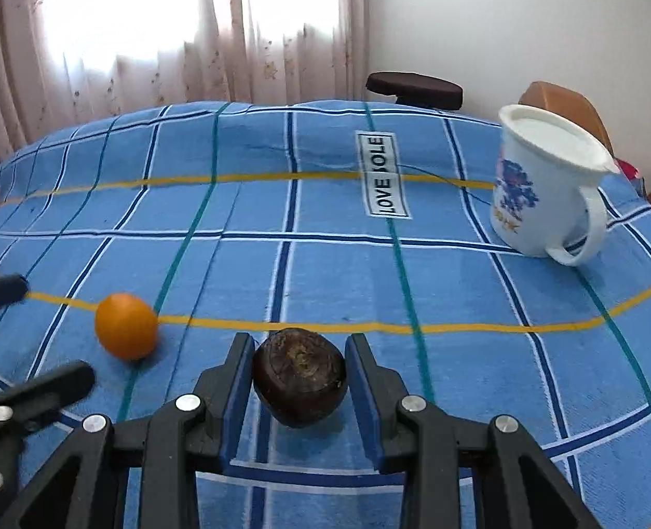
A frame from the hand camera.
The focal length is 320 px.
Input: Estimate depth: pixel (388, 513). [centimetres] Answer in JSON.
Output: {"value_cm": 9.6}
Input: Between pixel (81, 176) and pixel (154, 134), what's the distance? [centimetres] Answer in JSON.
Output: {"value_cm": 11.4}
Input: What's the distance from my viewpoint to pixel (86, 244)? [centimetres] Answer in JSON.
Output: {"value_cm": 21.8}
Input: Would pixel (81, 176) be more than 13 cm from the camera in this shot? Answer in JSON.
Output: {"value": true}
